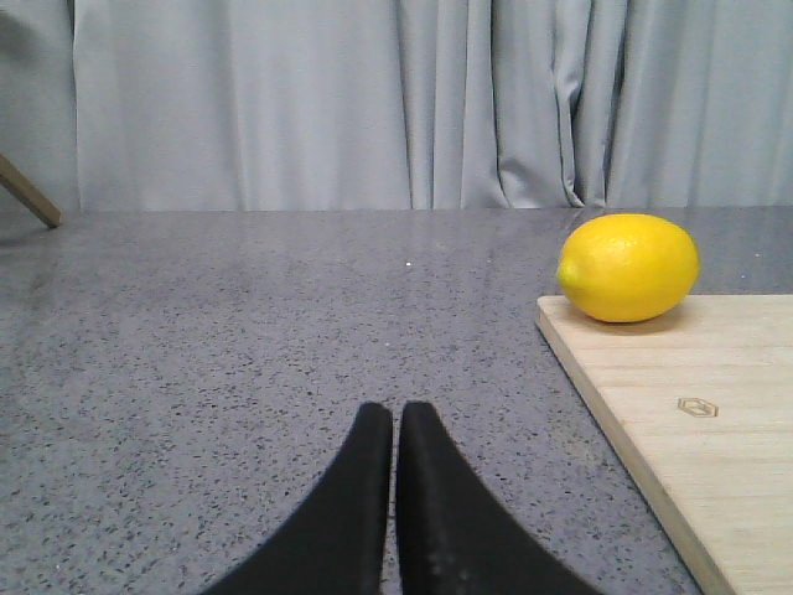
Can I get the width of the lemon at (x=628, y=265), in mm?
78 mm
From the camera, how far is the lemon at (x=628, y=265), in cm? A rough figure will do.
34 cm
